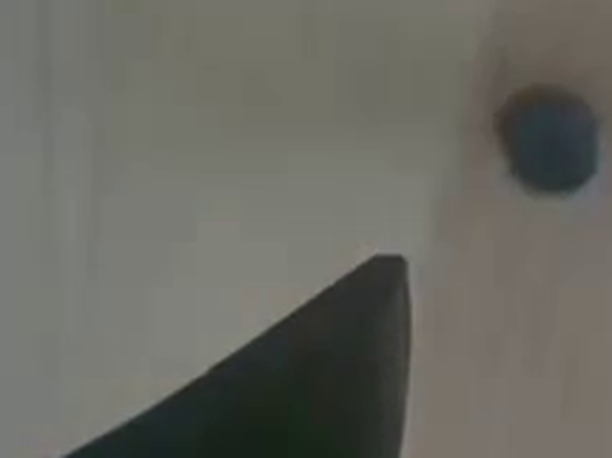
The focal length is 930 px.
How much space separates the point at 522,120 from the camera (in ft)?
0.412

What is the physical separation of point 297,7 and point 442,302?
4.9 cm

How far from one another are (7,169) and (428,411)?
0.234ft

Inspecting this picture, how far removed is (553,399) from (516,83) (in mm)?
54

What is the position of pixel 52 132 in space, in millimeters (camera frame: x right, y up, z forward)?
(-33, 13, 133)

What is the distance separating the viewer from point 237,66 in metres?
0.127

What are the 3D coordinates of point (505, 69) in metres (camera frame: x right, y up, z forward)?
(0.027, 0.022, 0.123)

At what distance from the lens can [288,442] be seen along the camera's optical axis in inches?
2.69

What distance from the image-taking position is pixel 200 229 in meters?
0.138

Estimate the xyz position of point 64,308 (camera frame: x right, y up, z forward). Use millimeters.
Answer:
(-34, -11, 147)

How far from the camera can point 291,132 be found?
5.12 inches

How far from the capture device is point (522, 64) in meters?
0.122

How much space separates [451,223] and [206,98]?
38mm

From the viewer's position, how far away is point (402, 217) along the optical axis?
0.134 meters

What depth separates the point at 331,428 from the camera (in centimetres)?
7.7

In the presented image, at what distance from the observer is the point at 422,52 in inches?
4.83

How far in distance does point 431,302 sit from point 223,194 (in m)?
0.034

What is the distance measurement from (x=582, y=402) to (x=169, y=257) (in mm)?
68
